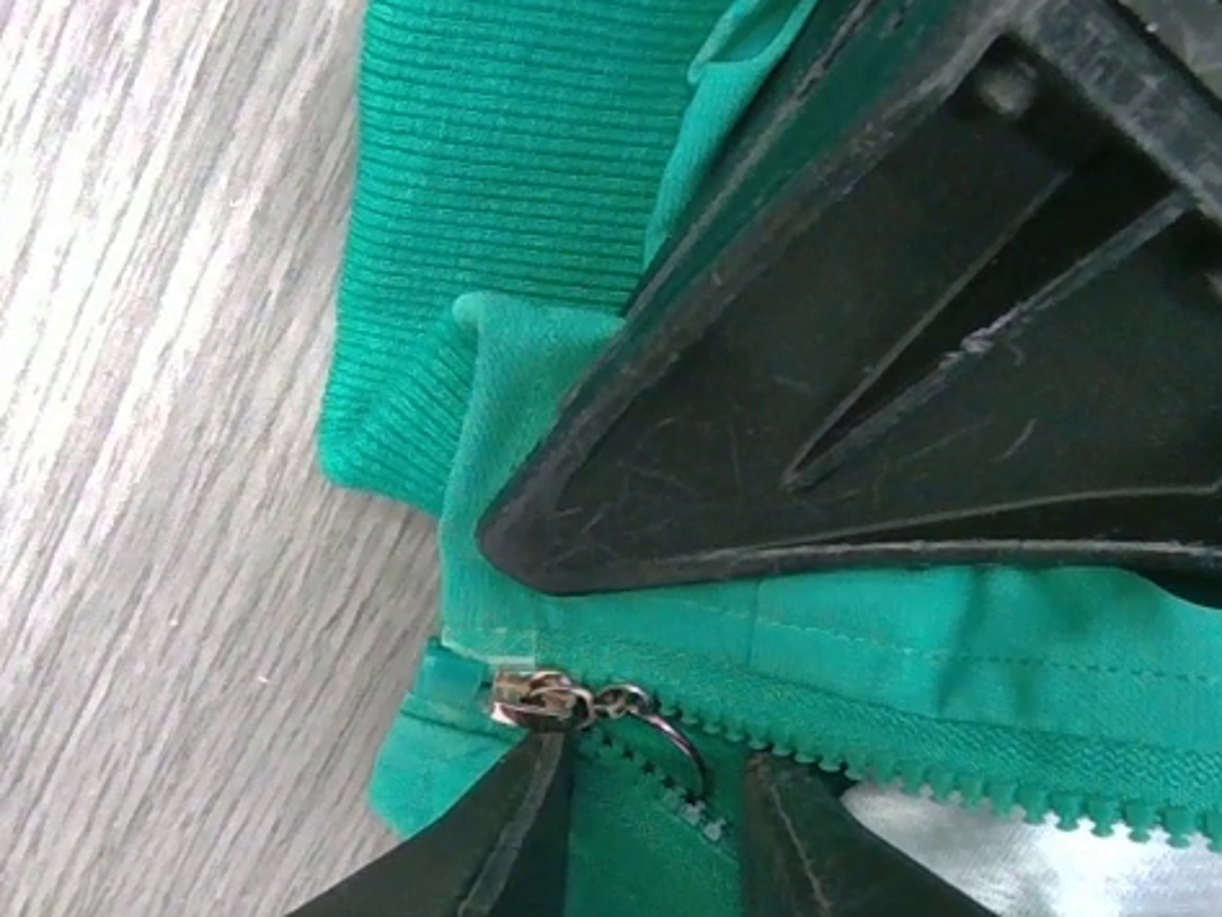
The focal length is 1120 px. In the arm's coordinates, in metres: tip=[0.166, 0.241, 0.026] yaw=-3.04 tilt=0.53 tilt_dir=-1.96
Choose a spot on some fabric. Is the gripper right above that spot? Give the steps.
Fabric: pixel (1088, 703)
Going straight down, the gripper lands at: (646, 755)
Gap right in the picture ≈ 0.041 m
Gap up in the picture ≈ 0.019 m
Picture right, in the arm's axes = (cos(yaw), sin(yaw)) = (cos(-3.04), sin(-3.04)) = (-0.995, -0.101)
Picture up, in the arm's axes = (-sin(yaw), cos(yaw)) = (0.101, -0.995)
Move = gap right * picture right + gap up * picture up = 0.041 * (-0.995, -0.101) + 0.019 * (0.101, -0.995) = (-0.039, -0.023) m
New position = tip + move = (0.166, 0.241) + (-0.039, -0.023) = (0.127, 0.218) m
Length of the move = sqrt((-0.039)^2 + (-0.023)^2) = 0.045 m
Lined up (within 0.02 m)? 0.045 >= 0.02, so no
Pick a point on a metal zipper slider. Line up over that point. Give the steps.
Metal zipper slider: pixel (541, 698)
Going straight down, the gripper lands at: (646, 755)
Gap right in the picture ≈ -0.013 m
Gap up in the picture ≈ 0.009 m
Picture right, in the arm's axes = (cos(yaw), sin(yaw)) = (cos(-3.04), sin(-3.04)) = (-0.995, -0.101)
Picture up, in the arm's axes = (-sin(yaw), cos(yaw)) = (0.101, -0.995)
Move = gap right * picture right + gap up * picture up = -0.013 * (-0.995, -0.101) + 0.009 * (0.101, -0.995) = (0.014, -0.008) m
New position = tip + move = (0.166, 0.241) + (0.014, -0.008) = (0.180, 0.233) m
Length of the move = sqrt(0.014^2 + (-0.008)^2) = 0.016 m
Lined up before the move (within 0.02 m)? 0.016 < 0.02, so yes
